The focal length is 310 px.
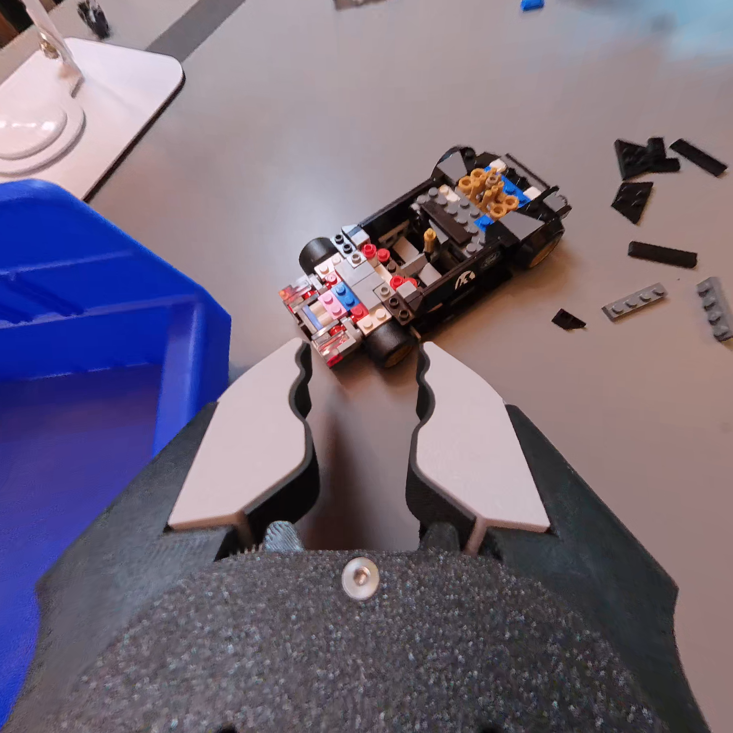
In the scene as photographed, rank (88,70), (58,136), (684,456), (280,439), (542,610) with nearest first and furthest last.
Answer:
(542,610), (280,439), (684,456), (58,136), (88,70)

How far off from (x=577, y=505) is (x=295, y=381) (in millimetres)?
79

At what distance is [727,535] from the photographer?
5.09 inches

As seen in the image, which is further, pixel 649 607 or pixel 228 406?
pixel 228 406

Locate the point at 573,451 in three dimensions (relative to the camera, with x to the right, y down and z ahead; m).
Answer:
(0.098, 0.040, 0.145)

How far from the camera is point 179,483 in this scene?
0.067 metres

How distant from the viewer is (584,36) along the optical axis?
22.9 cm

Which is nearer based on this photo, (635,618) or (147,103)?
(635,618)

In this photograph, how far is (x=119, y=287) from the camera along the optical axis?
12.1cm

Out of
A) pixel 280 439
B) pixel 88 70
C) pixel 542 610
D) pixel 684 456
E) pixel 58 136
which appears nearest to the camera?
pixel 542 610

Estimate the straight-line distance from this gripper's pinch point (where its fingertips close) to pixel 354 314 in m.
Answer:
0.019

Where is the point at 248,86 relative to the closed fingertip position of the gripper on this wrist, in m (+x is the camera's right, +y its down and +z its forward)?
(-0.095, -0.218, 0.107)

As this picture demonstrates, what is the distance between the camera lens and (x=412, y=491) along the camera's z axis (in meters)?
0.073

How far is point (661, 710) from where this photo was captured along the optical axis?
0.040m

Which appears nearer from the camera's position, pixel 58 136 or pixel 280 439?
pixel 280 439

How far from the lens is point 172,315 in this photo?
13.0 centimetres

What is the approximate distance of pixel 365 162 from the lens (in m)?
0.213

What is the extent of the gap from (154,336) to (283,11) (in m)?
0.329

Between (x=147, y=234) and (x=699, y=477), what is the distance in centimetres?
33.8

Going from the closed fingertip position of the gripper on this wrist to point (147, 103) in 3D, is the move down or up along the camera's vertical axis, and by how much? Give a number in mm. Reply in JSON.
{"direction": "up", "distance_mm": 203}

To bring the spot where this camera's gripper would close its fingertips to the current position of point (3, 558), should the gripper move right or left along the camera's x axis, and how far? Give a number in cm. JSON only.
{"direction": "left", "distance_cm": 18.0}

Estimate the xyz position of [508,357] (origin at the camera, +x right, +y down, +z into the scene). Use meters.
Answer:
(0.075, -0.005, 0.162)

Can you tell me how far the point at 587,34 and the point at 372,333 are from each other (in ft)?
0.960

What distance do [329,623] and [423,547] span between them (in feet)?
0.067

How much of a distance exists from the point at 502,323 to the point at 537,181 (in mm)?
76

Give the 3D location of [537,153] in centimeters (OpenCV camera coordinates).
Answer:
(11.1, -13.9, 20.1)

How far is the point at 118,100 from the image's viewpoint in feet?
0.832
